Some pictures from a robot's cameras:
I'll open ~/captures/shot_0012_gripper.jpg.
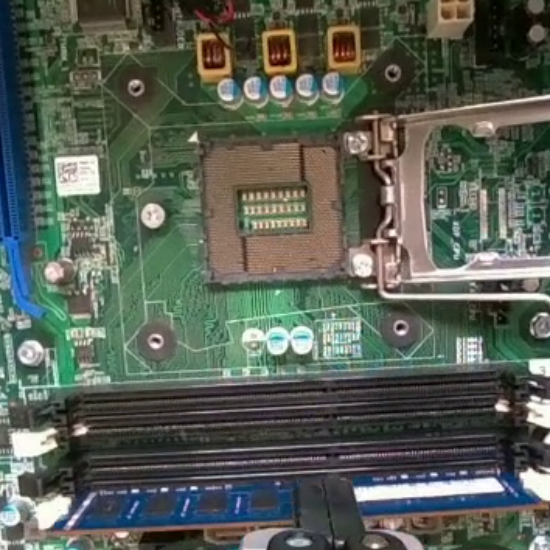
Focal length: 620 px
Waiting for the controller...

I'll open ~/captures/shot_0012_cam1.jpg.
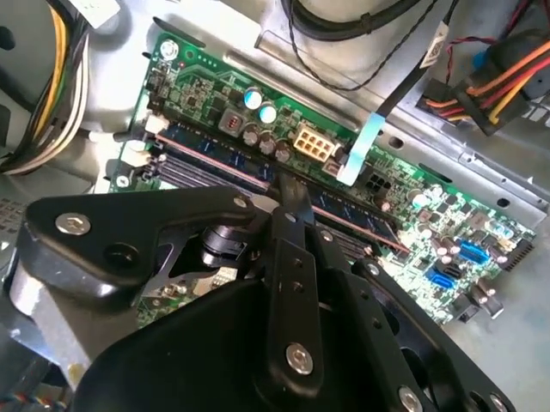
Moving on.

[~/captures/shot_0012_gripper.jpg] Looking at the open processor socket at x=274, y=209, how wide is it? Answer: My estimate is 4.0 cm.
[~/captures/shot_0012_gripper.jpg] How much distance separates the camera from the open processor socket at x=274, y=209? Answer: Somewhere near 18.1 cm.
